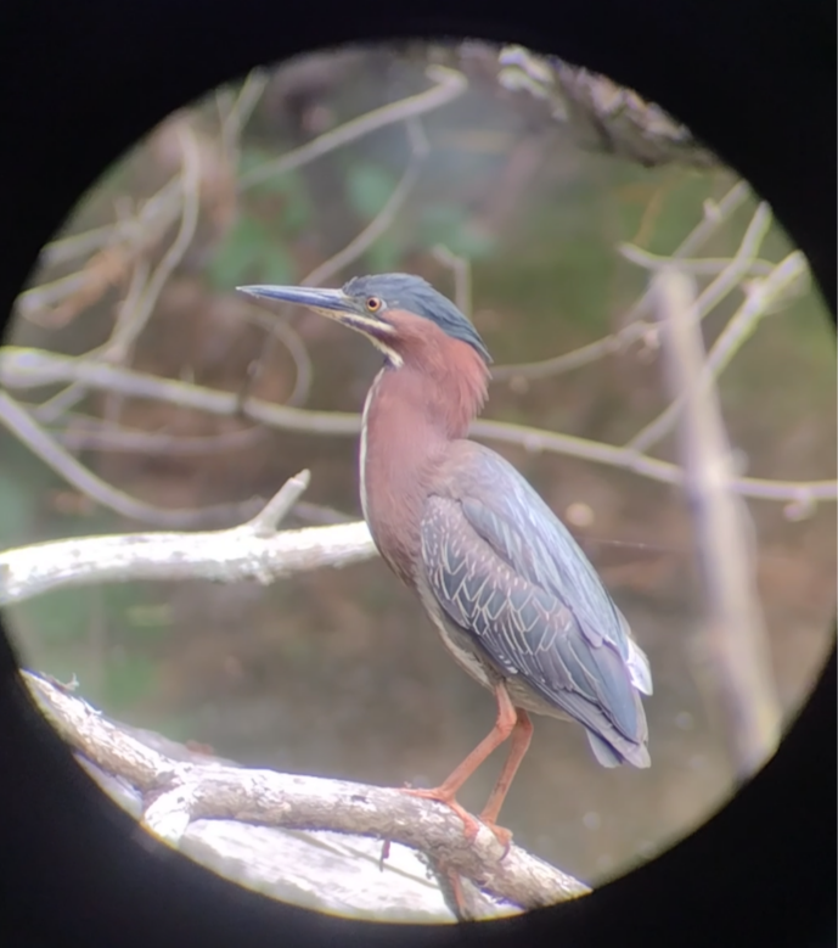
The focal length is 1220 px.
[request] Now find how far the green heron seen at (478, 537) is from the spot at pixel (166, 427).
[reply] Approx. 22.7 centimetres
[request] Seen from the camera, which is farther off, the green heron or the spot at pixel (90, 446)?
[reply] The spot at pixel (90, 446)
[request] What depth does the camera see the spot at pixel (41, 85) at?
[reply] Approx. 60.6 centimetres
[request] Now find how far the spot at pixel (90, 446) is from the spot at pixel (41, 85).
[reply] Approx. 22.6 centimetres
[request] What's the depth of the spot at pixel (715, 522) in this frame?
[reply] Approx. 69.6 centimetres
[request] I want to know how far the spot at pixel (166, 427) is from the camera.
[reply] Approx. 73.1 centimetres
